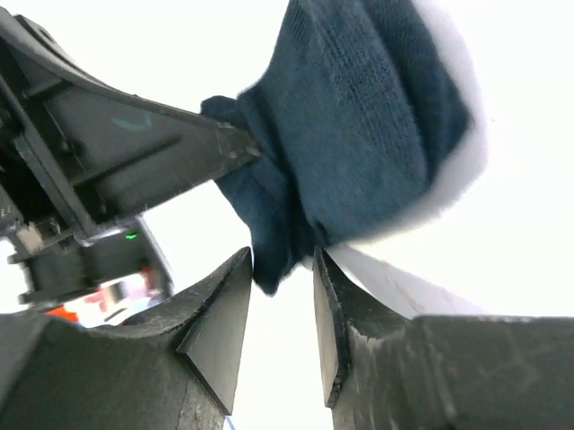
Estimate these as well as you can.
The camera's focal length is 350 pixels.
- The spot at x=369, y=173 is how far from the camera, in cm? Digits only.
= 11.5
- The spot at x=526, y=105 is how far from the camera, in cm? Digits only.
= 7.7
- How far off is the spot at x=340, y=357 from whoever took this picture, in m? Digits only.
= 0.070
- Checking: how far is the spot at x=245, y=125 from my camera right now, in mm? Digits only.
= 163
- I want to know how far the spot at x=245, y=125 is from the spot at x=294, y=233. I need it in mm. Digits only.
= 55
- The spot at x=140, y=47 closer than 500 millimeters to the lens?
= Yep.
